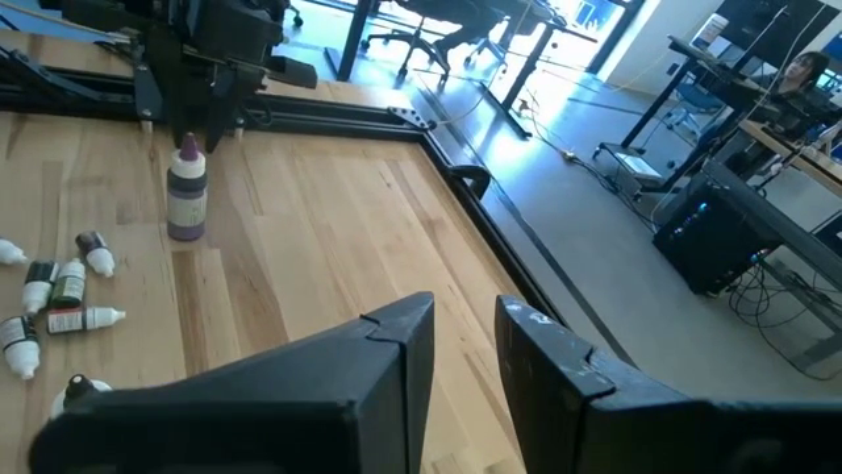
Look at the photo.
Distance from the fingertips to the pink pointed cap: 341 mm.
